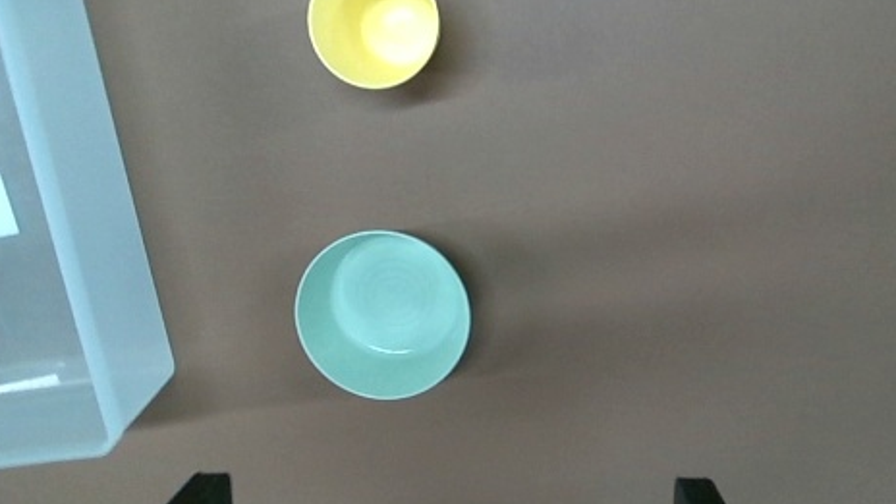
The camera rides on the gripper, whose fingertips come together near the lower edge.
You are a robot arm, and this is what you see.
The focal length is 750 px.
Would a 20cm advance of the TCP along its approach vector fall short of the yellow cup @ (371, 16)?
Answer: Yes.
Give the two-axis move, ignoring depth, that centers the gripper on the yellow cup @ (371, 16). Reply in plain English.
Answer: To aim the arm at the yellow cup @ (371, 16), jog it 8.0cm left and 16.1cm up.
